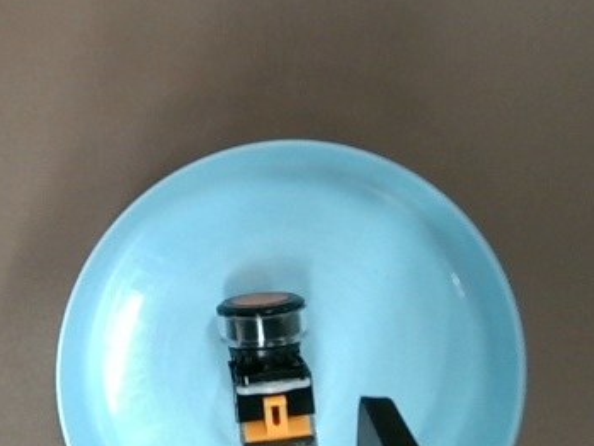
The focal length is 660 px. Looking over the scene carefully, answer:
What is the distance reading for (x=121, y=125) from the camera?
0.264 m

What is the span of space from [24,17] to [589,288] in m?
0.265

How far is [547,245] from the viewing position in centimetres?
29.8

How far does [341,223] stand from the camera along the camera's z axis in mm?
272

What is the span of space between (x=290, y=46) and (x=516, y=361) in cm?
15.5

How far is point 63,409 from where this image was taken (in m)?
0.253

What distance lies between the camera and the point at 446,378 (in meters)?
0.286

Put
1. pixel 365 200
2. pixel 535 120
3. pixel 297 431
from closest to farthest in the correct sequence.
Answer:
pixel 297 431
pixel 365 200
pixel 535 120

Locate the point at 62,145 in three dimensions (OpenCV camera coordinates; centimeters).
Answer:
(-9.7, -3.2, 26.1)

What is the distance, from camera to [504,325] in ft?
0.909

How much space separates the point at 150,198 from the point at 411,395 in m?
0.135

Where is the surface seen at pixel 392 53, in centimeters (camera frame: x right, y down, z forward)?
(3.9, -7.1, 28.1)

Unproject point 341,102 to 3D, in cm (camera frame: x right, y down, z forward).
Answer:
(1.8, -5.0, 27.9)

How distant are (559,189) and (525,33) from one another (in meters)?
0.068

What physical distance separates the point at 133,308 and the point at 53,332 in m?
0.037

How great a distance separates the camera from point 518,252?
296 mm

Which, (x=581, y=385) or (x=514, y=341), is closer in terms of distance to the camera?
(x=514, y=341)

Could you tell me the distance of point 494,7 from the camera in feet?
0.940

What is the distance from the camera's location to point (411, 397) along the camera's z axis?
28.5cm

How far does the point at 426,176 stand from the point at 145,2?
0.453ft

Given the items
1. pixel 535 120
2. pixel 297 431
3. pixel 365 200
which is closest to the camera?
pixel 297 431

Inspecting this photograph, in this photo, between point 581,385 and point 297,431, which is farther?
point 581,385
